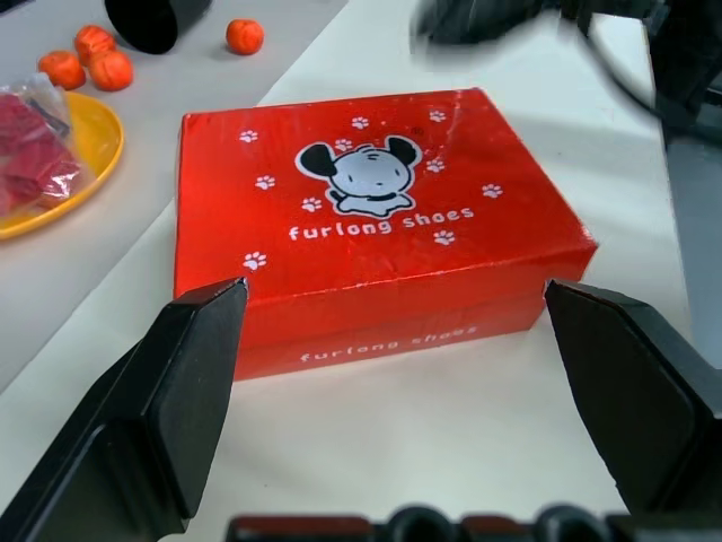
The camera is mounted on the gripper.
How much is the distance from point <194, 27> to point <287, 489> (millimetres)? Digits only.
539
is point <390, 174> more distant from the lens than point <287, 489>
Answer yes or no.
yes
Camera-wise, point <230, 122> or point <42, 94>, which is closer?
point <230, 122>
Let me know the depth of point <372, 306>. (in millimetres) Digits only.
223
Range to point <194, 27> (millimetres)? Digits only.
534
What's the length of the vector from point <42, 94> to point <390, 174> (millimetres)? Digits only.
325
